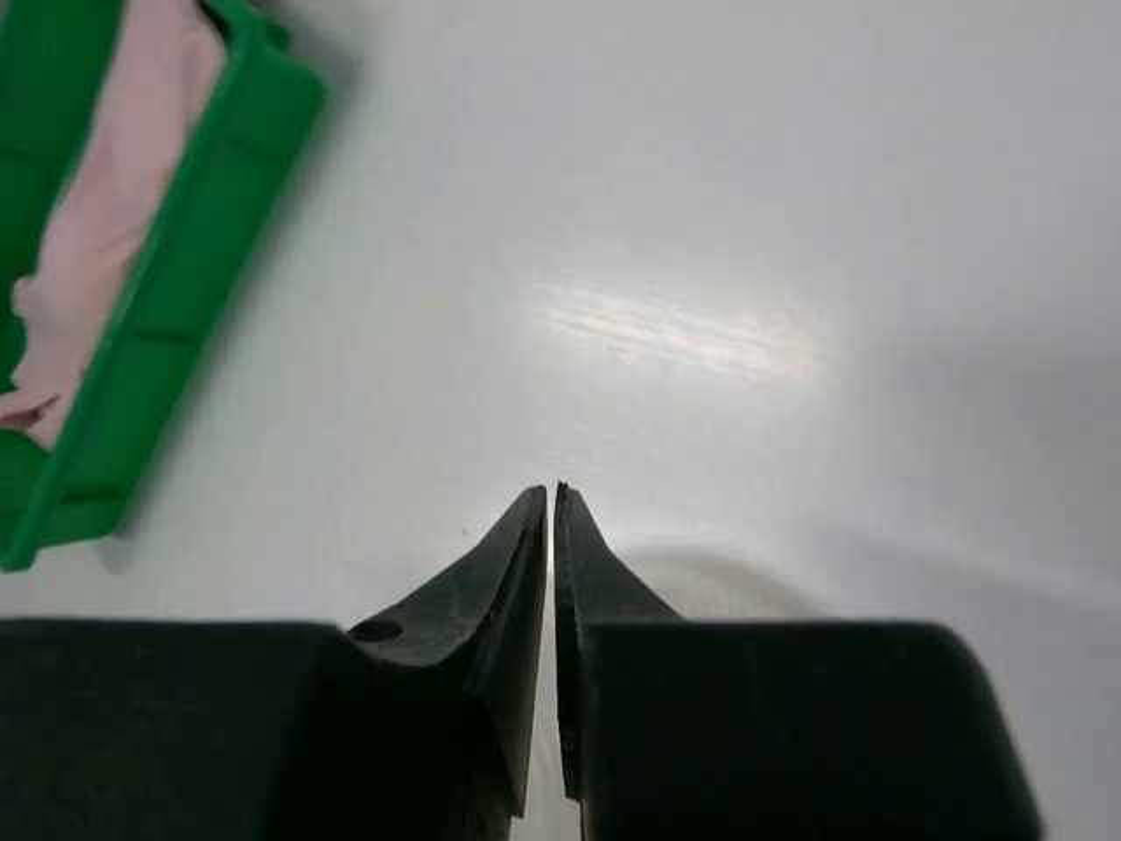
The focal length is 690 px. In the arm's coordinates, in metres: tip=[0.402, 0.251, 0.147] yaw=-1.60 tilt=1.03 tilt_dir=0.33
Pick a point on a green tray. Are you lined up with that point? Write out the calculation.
Green tray: pixel (63, 494)
Going straight down, the gripper lands at: (735, 482)
Gap right in the image ≈ -0.397 m
Gap up in the image ≈ -0.015 m
Image right, in the arm's axes = (cos(yaw), sin(yaw)) = (cos(-1.60), sin(-1.60)) = (-0.029, -1.000)
Image up, in the arm's axes = (-sin(yaw), cos(yaw)) = (1.000, -0.029)
Move = gap right × image right + gap up × image up = -0.397 × (-0.029, -1.000) + (-0.015) × (1.000, -0.029) = (-0.003, 0.397) m
Target = tip + move = (0.402, 0.251) + (-0.003, 0.397) = (0.399, 0.648) m
Distance to move = √((-0.003)² + 0.397²) = 0.397 m
Lined up (within 0.02 m)? 0.397 ≥ 0.02, so no
